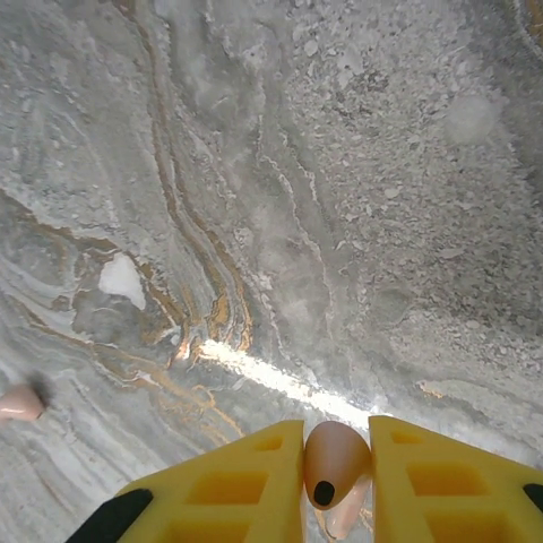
**Turn this picture through a full turn: is the pale pink earbud at (19, 404) then on the left or right of it?**
left

**Quick one, camera's view: which side of the white fleck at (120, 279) is closer to the gripper, left or right?**
right

**A crop window starts centred on the image; to bring it closer to the white fleck, should it slide right or left?**
left

